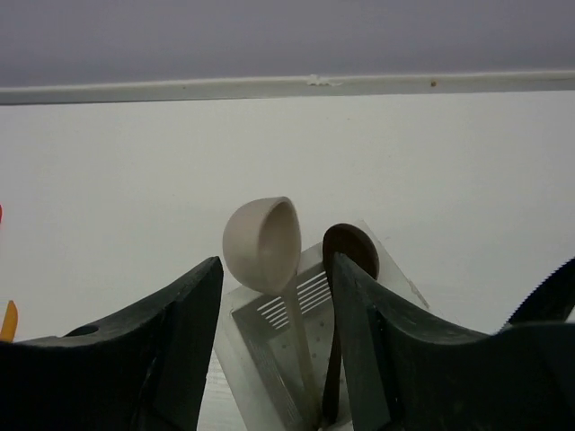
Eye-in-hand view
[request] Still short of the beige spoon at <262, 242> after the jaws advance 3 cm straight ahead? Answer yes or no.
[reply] no
